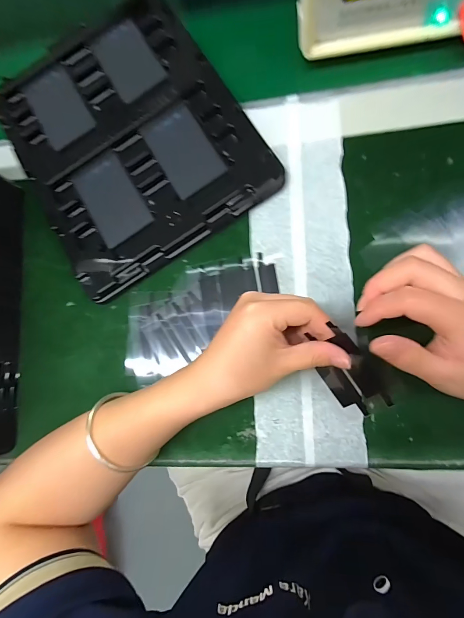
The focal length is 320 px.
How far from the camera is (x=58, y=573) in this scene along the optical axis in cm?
21.3

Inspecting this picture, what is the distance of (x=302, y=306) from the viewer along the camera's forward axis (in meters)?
0.218

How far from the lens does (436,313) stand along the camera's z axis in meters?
0.190

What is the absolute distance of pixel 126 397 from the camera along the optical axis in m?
0.265

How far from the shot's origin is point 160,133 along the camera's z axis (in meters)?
0.327

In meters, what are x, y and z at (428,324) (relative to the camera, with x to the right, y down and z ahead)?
(0.123, 0.010, 0.195)

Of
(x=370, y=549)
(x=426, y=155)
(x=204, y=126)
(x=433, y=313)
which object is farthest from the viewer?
(x=204, y=126)

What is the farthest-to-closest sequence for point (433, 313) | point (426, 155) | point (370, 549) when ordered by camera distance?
point (426, 155) > point (370, 549) > point (433, 313)

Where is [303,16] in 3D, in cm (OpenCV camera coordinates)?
(6.1, -24.5, 27.8)

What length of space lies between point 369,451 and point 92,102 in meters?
0.435

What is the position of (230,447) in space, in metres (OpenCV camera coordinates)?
(-0.001, 0.123, 0.280)

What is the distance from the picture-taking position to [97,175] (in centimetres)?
33.6

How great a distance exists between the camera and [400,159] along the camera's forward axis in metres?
0.293

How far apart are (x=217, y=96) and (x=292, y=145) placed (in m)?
0.088

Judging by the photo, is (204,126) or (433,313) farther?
(204,126)

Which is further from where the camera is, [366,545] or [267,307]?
[366,545]

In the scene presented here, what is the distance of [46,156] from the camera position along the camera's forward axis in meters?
0.349

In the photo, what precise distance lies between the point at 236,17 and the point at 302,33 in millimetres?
130

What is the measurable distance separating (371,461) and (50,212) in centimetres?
38.3

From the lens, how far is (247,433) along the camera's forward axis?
0.280 m

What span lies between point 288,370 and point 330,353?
32 mm

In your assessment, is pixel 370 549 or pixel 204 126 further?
pixel 204 126

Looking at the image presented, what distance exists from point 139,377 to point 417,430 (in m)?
0.248
